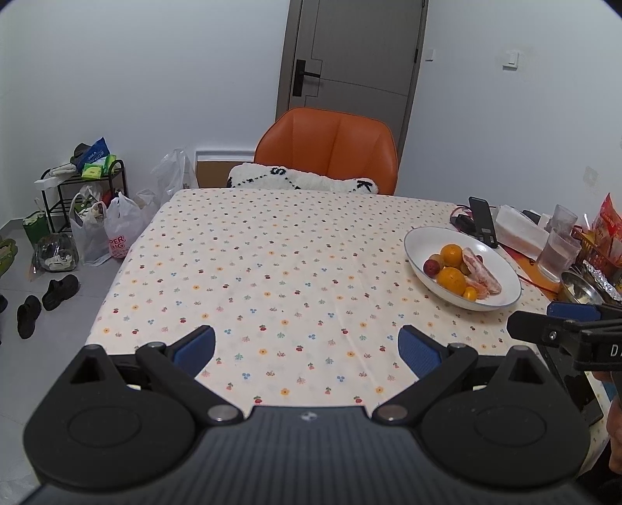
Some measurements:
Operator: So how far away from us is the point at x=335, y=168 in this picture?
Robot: approximately 94.6 cm
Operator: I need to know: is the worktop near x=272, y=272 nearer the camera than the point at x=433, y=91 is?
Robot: yep
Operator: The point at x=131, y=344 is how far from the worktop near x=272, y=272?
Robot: approximately 20.1 cm
